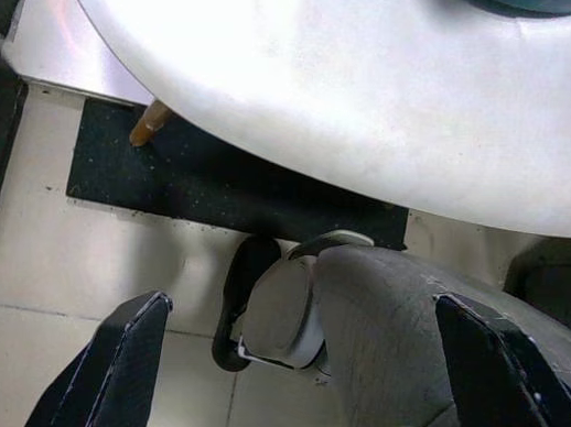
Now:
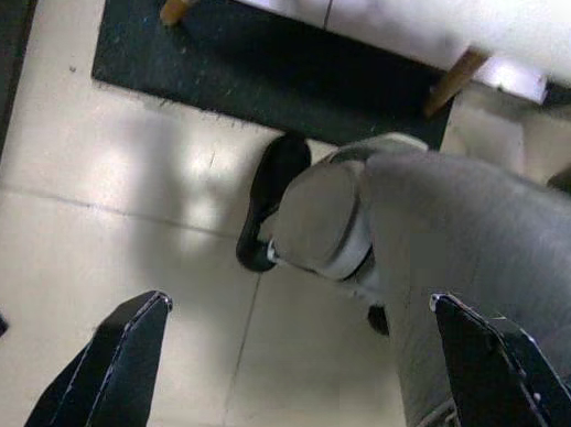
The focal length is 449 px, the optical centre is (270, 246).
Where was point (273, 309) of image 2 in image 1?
[253, 406]
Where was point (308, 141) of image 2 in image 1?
[276, 240]
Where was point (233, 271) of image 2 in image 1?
[210, 371]
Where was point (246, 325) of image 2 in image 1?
[226, 425]
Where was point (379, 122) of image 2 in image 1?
[342, 219]
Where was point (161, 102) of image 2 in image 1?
[133, 213]
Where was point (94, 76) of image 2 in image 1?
[69, 194]
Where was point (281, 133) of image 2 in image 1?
[249, 235]
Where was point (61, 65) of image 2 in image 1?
[37, 186]
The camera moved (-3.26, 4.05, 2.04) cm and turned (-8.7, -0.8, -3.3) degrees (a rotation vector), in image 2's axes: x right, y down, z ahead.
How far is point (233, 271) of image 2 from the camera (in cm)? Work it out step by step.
Match in image 1: (210, 371)
Lens distortion: small
With the camera's turn undone = (210, 371) rotated by (8.7, 0.8, 3.3) degrees = (213, 297)
Parallax in y = 297 - 271 = 26 px
Pixels from centre = 297 - 246 = 51 px
Depth = (focal length · move down - pixels from centre · move ahead) / parallax = (449 · 4.05 - 51 · 2.04) / 26 = (1818.45 - 104.04) / 26 = 1714.41 / 26 = 65.9 cm
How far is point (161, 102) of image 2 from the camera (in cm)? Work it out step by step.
Match in image 1: (133, 213)
Lens distortion: small
With the camera's turn undone = (133, 213) rotated by (8.7, 0.8, 3.3) degrees = (141, 136)
Parallax in y = 136 - 102 = 34 px
Pixels from centre = 136 - 246 = -110 px
Depth = (focal length · move down - pixels from centre · move ahead) / parallax = (449 · 4.05 - (-110) · 2.04) / 34 = (1818.45 - (-224.4)) / 34 = 2042.85 / 34 = 60.1 cm
